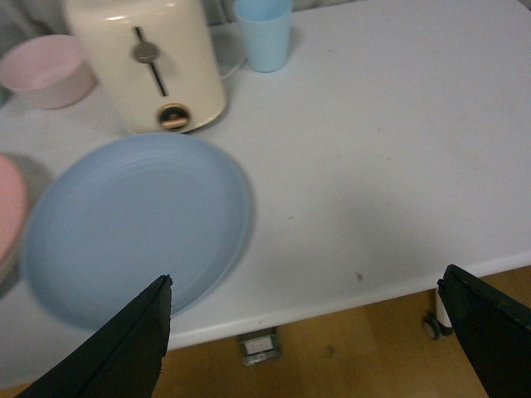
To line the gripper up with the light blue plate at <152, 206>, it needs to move 135 mm to the left.
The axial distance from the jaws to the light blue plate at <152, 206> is 240 mm.
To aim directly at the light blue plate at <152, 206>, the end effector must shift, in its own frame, down.
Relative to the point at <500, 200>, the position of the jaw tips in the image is lower.
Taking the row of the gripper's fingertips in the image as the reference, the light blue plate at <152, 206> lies above it.
